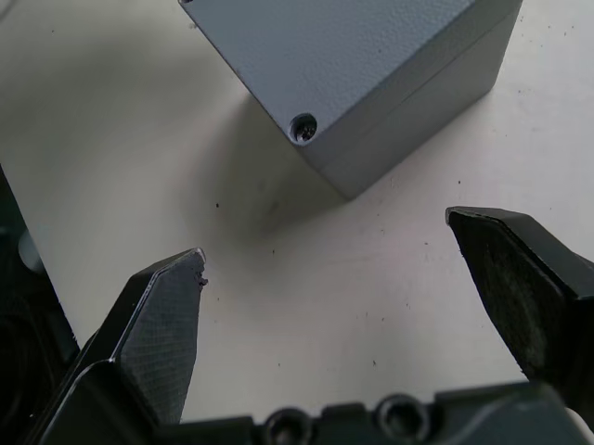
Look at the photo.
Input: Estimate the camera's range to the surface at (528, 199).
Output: 12.8 cm
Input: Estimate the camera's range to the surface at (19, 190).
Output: 19.7 cm
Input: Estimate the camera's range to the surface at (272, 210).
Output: 15.2 cm
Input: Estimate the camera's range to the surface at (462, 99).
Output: 13.0 cm
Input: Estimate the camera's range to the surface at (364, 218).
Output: 14.4 cm
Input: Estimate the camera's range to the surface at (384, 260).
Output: 13.8 cm
